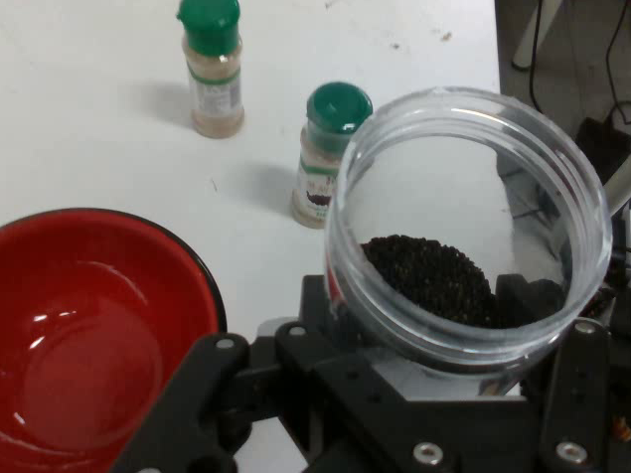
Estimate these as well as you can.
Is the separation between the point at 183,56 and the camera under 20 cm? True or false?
False.

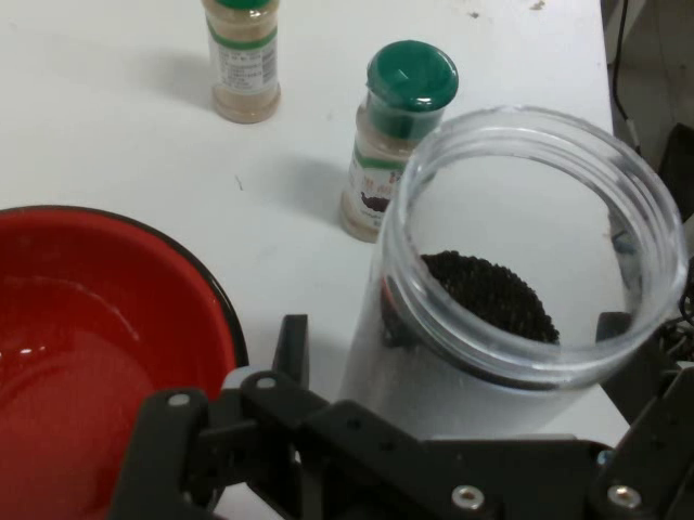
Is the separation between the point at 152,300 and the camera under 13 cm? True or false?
False.

